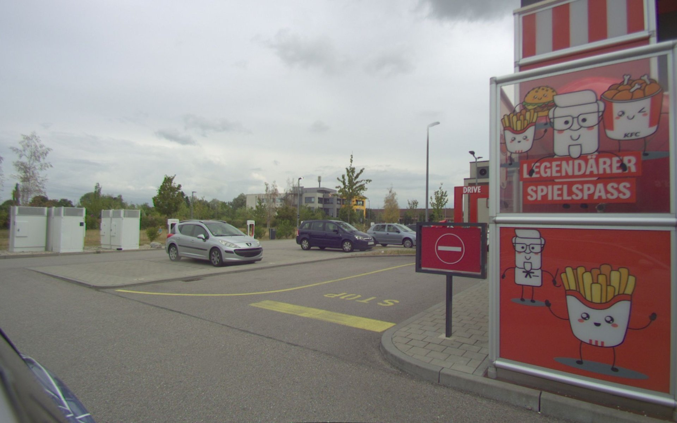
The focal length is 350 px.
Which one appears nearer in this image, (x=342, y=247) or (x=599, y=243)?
(x=599, y=243)

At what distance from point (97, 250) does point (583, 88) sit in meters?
24.5

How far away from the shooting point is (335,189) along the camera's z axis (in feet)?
70.7

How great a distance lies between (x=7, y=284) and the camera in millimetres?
8365

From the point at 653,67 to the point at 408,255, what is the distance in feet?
44.3

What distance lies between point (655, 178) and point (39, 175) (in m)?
42.6

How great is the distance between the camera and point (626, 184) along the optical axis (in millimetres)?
2557

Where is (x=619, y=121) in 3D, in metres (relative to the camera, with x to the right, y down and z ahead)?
(2.18, -0.66, 2.68)

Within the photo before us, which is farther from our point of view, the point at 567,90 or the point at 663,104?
the point at 567,90

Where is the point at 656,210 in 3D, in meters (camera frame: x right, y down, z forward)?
(2.52, 0.00, 2.75)

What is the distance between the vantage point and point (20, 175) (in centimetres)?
3147

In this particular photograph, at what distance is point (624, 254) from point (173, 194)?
36047mm

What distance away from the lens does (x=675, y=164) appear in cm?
254

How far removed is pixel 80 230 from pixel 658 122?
72.5 feet

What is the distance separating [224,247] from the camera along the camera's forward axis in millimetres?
11429

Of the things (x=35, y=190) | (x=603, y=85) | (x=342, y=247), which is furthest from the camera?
(x=35, y=190)

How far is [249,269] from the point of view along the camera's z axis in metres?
10.8

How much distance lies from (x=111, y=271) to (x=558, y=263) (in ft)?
38.2

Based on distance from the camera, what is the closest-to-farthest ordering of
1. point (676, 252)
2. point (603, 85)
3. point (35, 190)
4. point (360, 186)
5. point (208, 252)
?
point (676, 252) < point (603, 85) < point (208, 252) < point (360, 186) < point (35, 190)

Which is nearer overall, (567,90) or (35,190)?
(567,90)

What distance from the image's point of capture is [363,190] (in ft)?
69.7

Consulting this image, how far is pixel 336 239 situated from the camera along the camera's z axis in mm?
17807

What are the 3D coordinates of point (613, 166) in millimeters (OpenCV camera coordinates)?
(2068, -315, 2598)
